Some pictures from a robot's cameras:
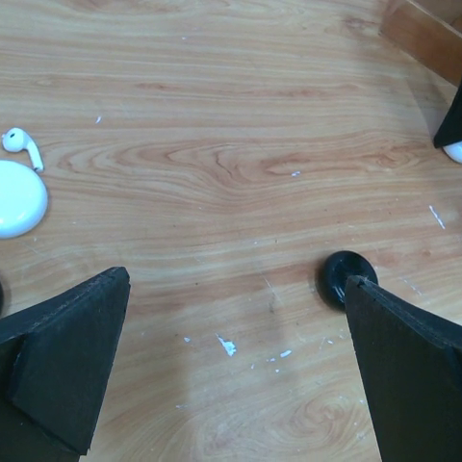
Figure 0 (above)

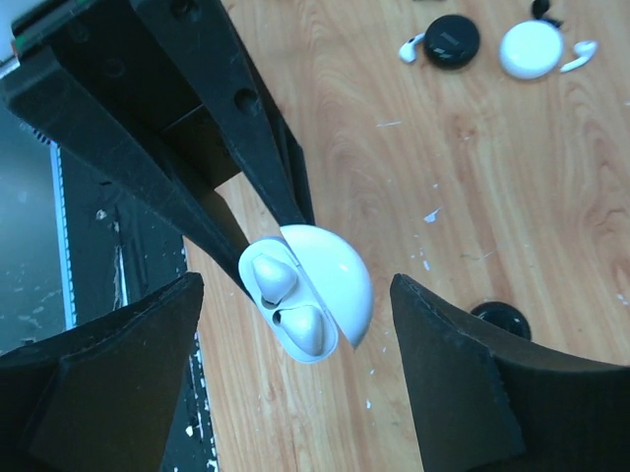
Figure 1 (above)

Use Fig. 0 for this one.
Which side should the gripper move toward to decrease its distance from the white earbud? left
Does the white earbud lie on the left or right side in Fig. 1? right
